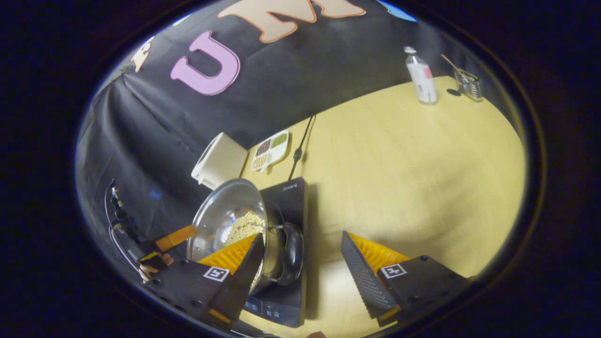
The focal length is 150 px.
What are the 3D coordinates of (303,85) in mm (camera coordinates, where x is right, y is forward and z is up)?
(8, 435, 337)

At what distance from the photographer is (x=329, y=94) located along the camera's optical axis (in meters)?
0.460

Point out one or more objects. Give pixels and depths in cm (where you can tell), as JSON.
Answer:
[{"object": "cooktop", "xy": [292, 199], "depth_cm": 27.7}, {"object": "wire holder", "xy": [469, 84]}, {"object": "small bottle", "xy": [421, 77]}, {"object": "pot", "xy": [225, 218], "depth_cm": 30.6}]

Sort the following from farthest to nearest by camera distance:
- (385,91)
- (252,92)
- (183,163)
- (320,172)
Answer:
(183,163), (252,92), (385,91), (320,172)

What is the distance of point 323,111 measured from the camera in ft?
1.723

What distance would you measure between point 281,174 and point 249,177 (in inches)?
6.42

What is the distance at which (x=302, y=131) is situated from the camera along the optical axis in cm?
51.7

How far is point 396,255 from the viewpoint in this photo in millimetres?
83

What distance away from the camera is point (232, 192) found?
0.964ft

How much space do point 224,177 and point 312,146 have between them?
0.352 metres

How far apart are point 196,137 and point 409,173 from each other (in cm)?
87.9

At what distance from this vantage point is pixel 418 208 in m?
0.178

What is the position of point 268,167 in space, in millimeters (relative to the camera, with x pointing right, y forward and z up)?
(-110, 496, 20)

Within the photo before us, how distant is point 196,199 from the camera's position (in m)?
0.698

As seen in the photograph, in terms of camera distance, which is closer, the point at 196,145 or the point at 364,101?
the point at 364,101

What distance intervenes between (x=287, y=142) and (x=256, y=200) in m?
0.289

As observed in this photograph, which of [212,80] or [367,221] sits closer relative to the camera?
[367,221]

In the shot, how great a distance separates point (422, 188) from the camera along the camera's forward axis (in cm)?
19.0
